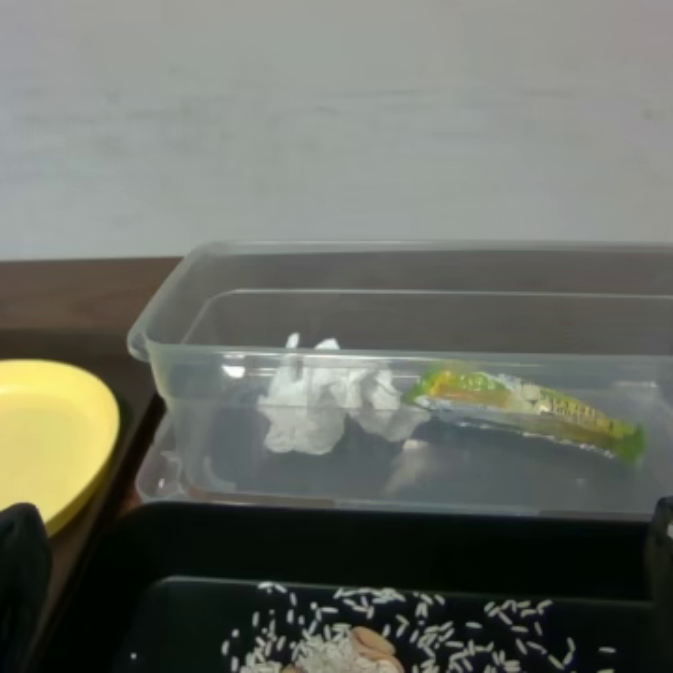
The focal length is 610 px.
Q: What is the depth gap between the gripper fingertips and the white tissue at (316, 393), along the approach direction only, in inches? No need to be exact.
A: About 7in.
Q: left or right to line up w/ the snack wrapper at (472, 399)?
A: Right, I think.
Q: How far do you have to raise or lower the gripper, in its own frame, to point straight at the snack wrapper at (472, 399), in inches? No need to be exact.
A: It's 3in down.
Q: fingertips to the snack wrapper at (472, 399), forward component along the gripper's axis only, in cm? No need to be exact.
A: Roughly 17cm.
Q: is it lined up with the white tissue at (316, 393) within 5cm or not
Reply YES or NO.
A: NO
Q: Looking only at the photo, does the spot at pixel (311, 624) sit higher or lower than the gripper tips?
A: The spot at pixel (311, 624) is lower in the photo.
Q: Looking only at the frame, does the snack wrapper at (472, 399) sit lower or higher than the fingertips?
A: The snack wrapper at (472, 399) is higher in the frame.
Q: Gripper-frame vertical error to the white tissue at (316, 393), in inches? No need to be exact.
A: It's 3in down.
